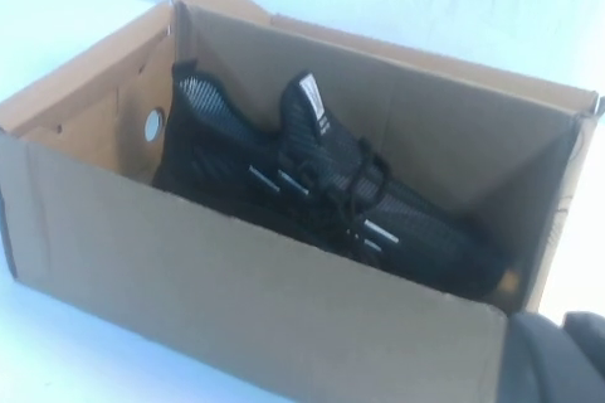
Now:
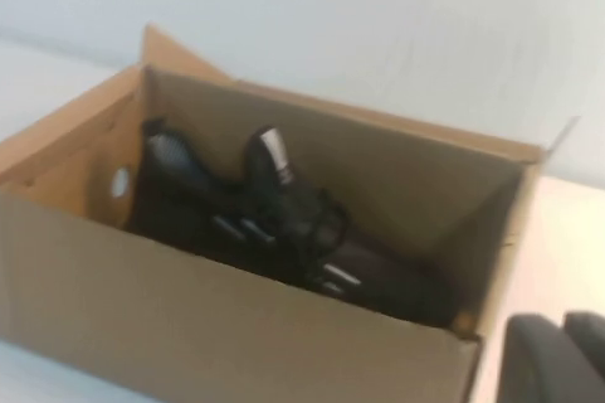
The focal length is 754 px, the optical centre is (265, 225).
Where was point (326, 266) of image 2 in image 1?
[365, 222]
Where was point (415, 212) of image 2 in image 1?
[461, 164]
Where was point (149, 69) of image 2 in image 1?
[180, 5]
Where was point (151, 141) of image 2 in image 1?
[182, 85]
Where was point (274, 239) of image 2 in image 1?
[311, 193]
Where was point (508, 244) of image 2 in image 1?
[561, 210]
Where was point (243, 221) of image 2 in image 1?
[279, 172]
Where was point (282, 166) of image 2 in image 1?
[320, 115]
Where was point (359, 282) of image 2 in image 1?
[398, 240]
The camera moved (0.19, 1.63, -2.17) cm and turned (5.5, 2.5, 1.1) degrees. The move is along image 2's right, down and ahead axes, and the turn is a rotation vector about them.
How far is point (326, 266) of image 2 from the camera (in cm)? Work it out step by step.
Match in image 1: (365, 222)
Lens distortion: small
With the camera's turn undone = (365, 222) rotated by (-5.5, -2.5, -1.1) degrees = (333, 293)
Disparity in y = 293 - 266 = 27 px
Pixels from centre = 293 - 225 = 68 px
Depth = (focal length × move down - pixels from centre × move ahead) / disparity = (754 × 1.63 - 68 × (-2.17)) / 27 = (1229.02 - (-147.56)) / 27 = 1376.58 / 27 = 51.0 cm
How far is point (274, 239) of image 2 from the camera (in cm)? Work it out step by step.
Match in image 1: (311, 193)
Lens distortion: small
With the camera's turn undone = (311, 193) rotated by (-5.5, -2.5, -1.1) degrees = (278, 265)
Disparity in y = 265 - 239 = 26 px
Pixels from centre = 265 - 225 = 40 px
Depth = (focal length × move down - pixels from centre × move ahead) / disparity = (754 × 1.63 - 40 × (-2.17)) / 26 = (1229.02 - (-86.8)) / 26 = 1315.82 / 26 = 50.6 cm
